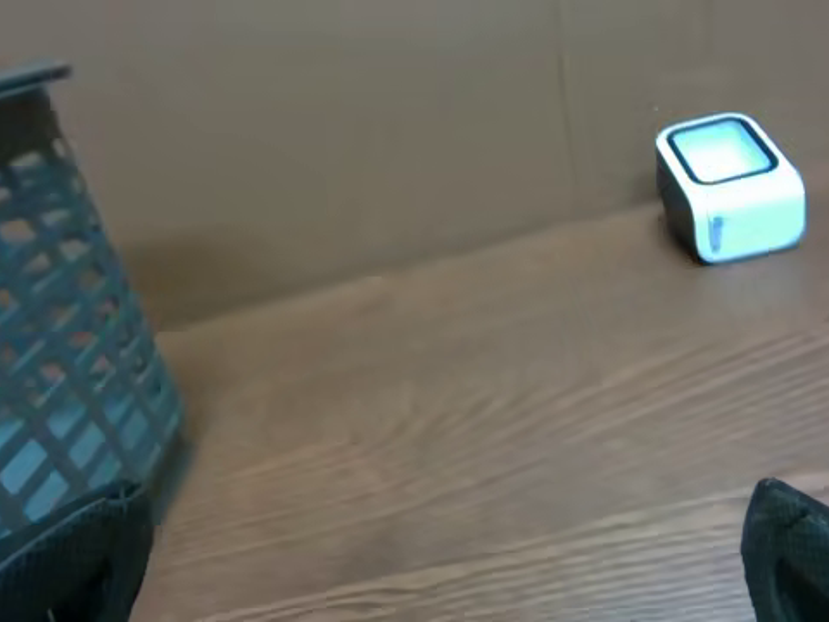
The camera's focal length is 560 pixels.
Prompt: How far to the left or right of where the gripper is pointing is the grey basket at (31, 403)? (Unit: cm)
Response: 20.4cm to the left.

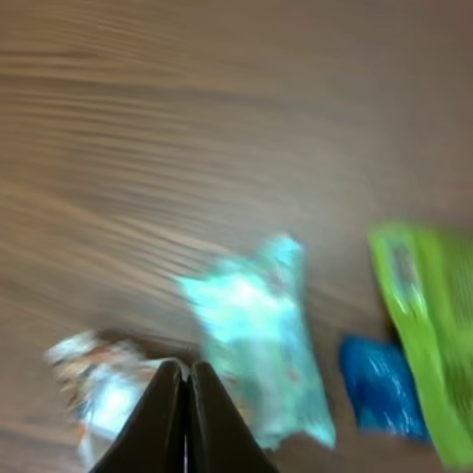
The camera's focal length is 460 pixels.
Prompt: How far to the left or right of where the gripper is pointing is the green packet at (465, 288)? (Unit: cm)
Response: 16.8cm to the right.

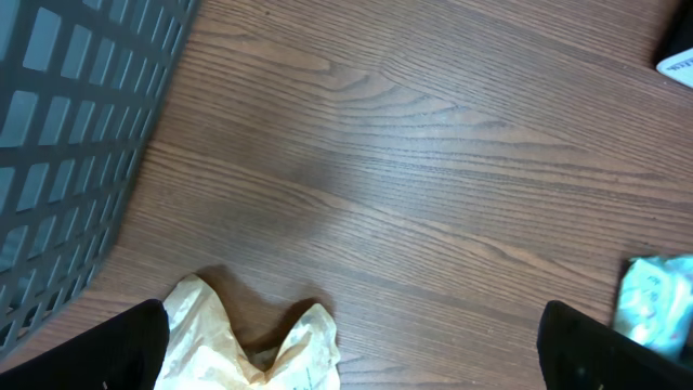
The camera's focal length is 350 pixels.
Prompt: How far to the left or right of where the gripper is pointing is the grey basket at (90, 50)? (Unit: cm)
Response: 13.6cm to the left.

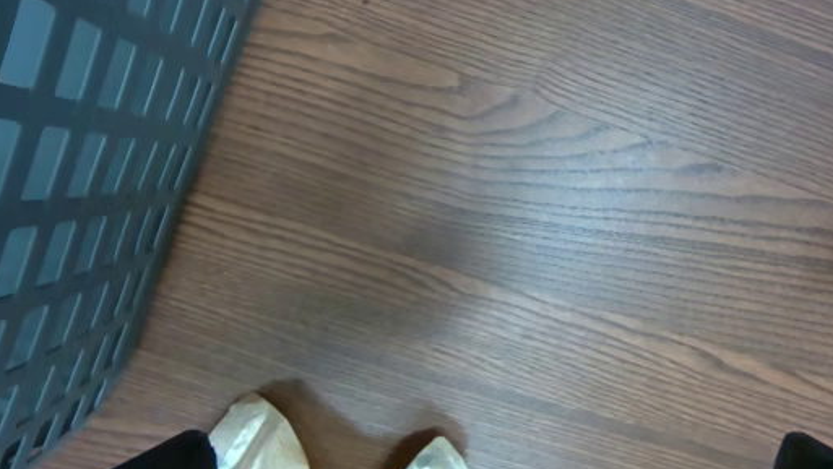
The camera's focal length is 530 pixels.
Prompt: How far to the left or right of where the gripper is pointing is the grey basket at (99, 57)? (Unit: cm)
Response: 13.6cm to the left.

